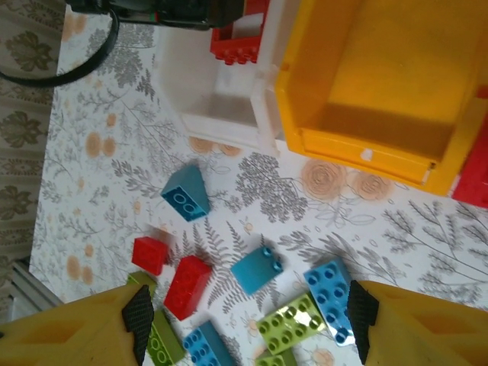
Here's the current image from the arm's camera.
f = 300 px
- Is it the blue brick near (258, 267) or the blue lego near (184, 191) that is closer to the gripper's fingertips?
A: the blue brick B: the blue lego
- A
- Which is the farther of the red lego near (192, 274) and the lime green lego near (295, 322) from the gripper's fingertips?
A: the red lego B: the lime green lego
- A
